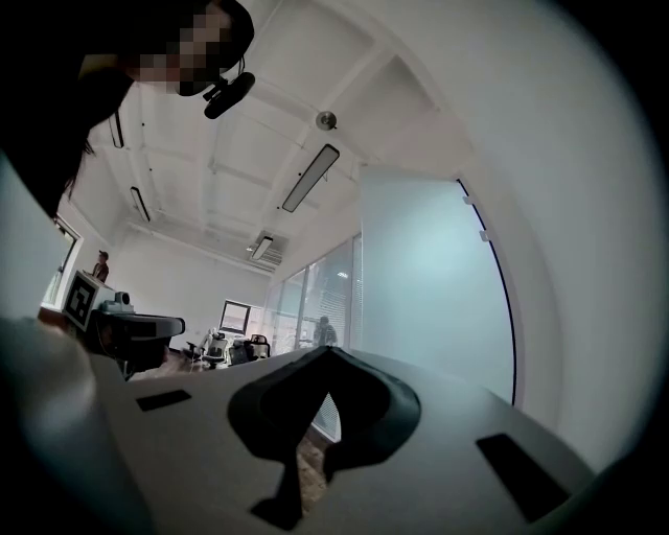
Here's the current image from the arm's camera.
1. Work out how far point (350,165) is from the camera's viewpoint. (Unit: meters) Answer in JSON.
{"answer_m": 2.39}
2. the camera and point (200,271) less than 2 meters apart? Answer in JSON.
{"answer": false}
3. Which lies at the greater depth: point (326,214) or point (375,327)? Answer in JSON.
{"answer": "point (326,214)"}
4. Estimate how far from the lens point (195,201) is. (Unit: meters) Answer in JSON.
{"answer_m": 2.86}
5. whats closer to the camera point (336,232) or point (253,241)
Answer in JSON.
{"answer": "point (336,232)"}
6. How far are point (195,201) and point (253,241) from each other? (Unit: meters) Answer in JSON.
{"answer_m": 1.97}
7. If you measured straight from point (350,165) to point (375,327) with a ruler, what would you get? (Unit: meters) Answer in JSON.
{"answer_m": 2.65}
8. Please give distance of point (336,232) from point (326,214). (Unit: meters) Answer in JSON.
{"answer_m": 0.69}
